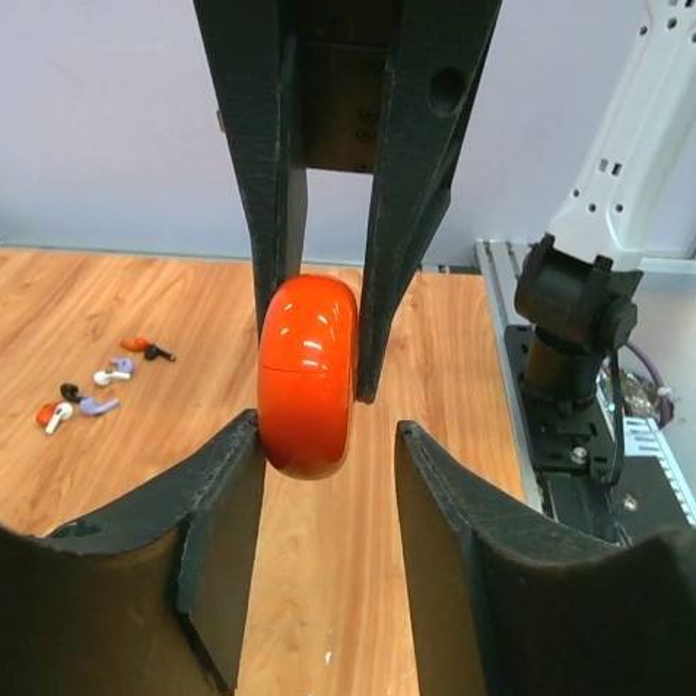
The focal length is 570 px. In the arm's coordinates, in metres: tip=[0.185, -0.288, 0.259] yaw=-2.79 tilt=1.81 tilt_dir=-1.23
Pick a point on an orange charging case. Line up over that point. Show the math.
Orange charging case: at (307, 372)
Spot straight below the gripper: (327, 426)
Gap right in the image ≈ -0.003 m
Gap up in the image ≈ -0.017 m (as if seen from straight overhead; perspective puts the point's pixel above the landing spot)
Image right, in the arm's axes = (cos(yaw), sin(yaw)) = (cos(-2.79), sin(-2.79)) = (-0.939, -0.344)
Image up, in the arm's axes = (-sin(yaw), cos(yaw)) = (0.344, -0.939)
Move = gap right × image right + gap up × image up = -0.003 × (-0.939, -0.344) + (-0.017) × (0.344, -0.939) = (-0.003, 0.017) m
New position = tip + move = (0.185, -0.288) + (-0.003, 0.017) = (0.182, -0.271) m
Distance to move = √((-0.003)² + 0.017²) = 0.017 m
Already lined up (within 0.02 m)? 0.017 < 0.02, so yes
